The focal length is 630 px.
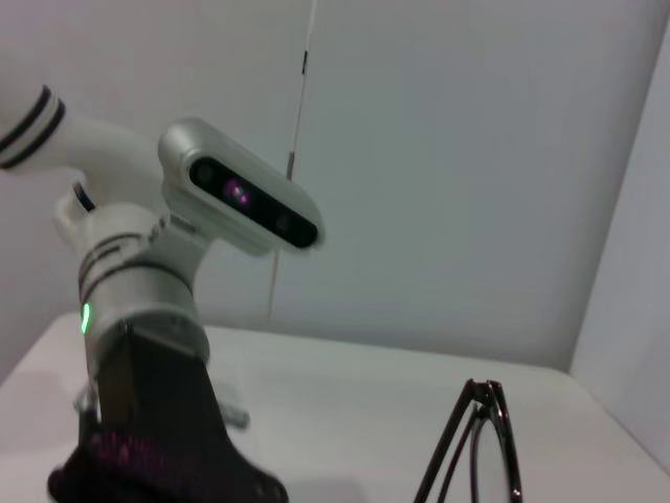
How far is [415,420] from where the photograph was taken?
60.1 cm

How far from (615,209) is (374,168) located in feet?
0.926

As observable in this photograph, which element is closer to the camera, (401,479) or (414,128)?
(401,479)

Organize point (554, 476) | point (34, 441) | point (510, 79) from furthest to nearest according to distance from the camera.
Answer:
point (510, 79) → point (554, 476) → point (34, 441)

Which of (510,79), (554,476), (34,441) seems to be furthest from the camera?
(510,79)

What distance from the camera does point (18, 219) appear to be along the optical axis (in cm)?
66.6

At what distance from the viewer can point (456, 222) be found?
725 millimetres

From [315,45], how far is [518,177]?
0.268 meters

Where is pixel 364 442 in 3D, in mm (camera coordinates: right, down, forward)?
(19, 163, 548)

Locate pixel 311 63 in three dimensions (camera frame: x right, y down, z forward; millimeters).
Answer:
(-31, -192, 644)

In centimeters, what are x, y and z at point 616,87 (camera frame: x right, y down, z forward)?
(29.8, -18.0, 69.8)

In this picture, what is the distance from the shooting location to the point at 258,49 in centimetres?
63.4

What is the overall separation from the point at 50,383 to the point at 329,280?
0.307 metres

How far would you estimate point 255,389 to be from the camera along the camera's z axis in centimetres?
59.6

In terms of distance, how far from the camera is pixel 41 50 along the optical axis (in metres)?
0.616

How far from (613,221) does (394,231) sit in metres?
0.242

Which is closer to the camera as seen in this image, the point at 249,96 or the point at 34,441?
the point at 34,441

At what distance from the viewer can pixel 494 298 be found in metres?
0.764

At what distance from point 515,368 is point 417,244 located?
0.200 meters

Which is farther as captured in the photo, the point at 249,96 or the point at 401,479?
the point at 249,96

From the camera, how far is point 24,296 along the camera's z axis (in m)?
0.692

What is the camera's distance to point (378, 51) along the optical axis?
2.131ft

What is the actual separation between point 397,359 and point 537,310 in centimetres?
19.0
